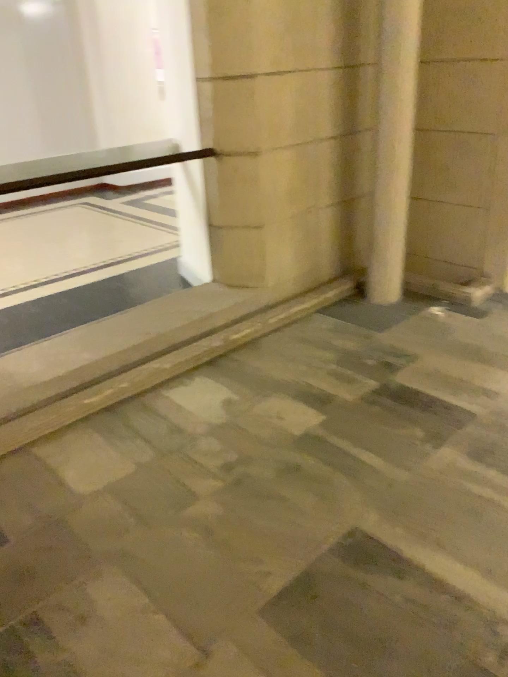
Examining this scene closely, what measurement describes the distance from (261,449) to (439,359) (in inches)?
43.3

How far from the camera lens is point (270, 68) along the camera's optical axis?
2990mm

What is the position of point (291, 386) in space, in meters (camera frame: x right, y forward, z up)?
(0.18, 2.66, -0.26)

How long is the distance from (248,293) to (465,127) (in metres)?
1.63

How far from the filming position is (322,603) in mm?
1577

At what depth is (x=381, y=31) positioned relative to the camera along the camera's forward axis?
10.9 ft

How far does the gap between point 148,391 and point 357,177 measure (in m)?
2.02

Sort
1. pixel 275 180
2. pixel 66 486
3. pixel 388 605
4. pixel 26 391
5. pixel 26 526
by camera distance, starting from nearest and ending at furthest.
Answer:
1. pixel 388 605
2. pixel 26 526
3. pixel 66 486
4. pixel 26 391
5. pixel 275 180

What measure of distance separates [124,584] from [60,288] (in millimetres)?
2817

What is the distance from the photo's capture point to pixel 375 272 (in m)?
3.41

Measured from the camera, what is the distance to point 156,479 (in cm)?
210

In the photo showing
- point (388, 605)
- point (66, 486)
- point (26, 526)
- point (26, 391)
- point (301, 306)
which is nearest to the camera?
point (388, 605)

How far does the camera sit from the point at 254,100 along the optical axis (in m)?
3.02

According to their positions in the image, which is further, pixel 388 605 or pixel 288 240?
pixel 288 240

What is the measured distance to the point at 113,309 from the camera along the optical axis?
13.1ft

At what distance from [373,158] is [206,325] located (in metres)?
1.55

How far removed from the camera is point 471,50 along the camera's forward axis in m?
3.20

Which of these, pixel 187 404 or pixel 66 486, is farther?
pixel 187 404

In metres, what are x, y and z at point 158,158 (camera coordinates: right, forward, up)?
(-0.54, 3.21, 0.98)

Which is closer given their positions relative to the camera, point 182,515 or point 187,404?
point 182,515

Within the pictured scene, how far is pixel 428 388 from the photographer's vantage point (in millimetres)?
2561

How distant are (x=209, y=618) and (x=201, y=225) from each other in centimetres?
273

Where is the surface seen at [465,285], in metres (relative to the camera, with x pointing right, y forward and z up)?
(1.36, 3.61, 0.29)
